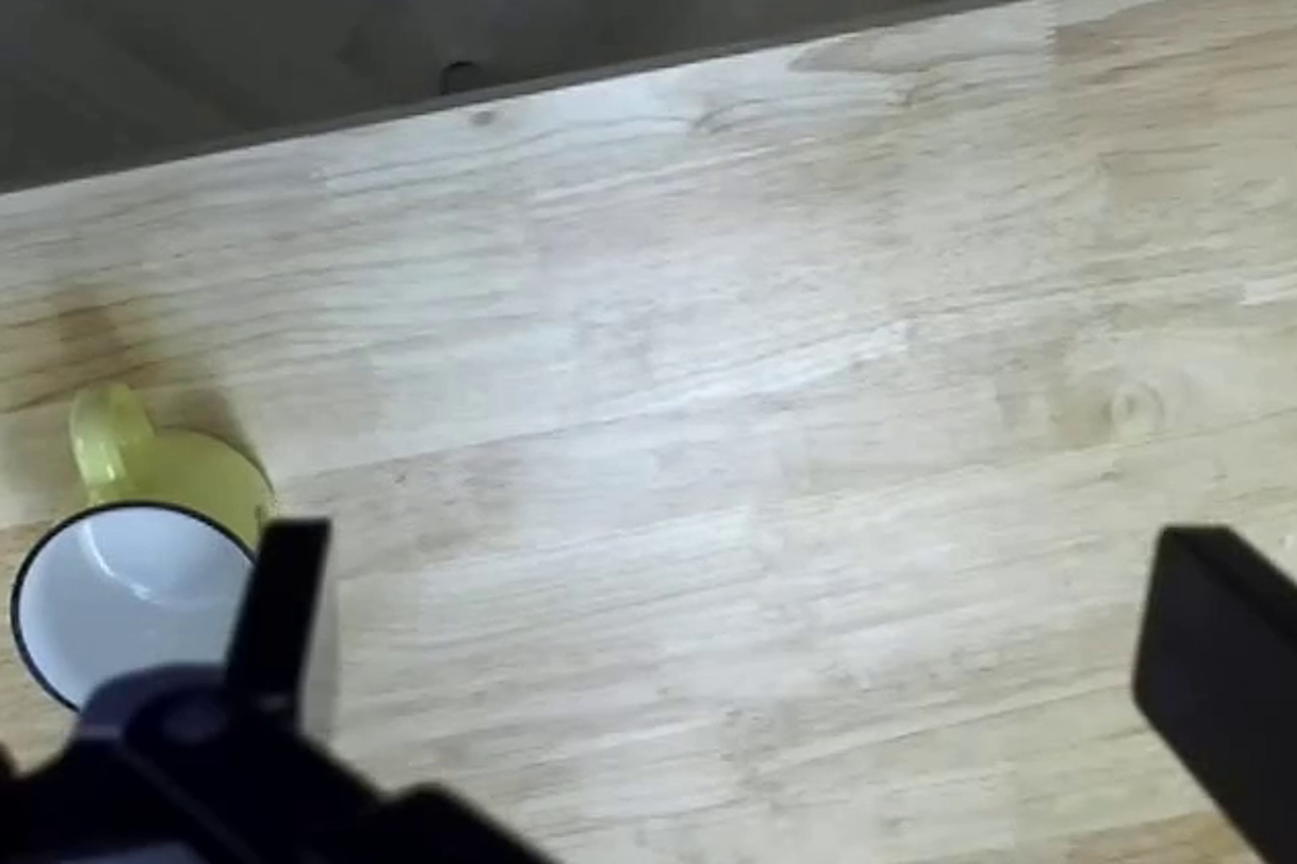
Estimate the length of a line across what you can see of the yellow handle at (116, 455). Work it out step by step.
Actual span ~ 4.1 cm
Edge pixels: (101, 386), (125, 496)
Span in the image = sqrt((125 - 101)**2 + (496 - 386)**2) = 113 px
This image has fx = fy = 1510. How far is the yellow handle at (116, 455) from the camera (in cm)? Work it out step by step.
Distance from the camera = focal length * actual span / span in the image = 1510 * 4.1 / 113 = 54.8 cm
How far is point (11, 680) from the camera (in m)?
0.65
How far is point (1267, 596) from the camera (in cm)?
13.7
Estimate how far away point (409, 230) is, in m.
0.59
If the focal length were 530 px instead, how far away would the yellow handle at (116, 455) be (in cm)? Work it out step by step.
Distance from the camera = focal length * actual span / span in the image = 530 * 4.1 / 113 = 19.2 cm
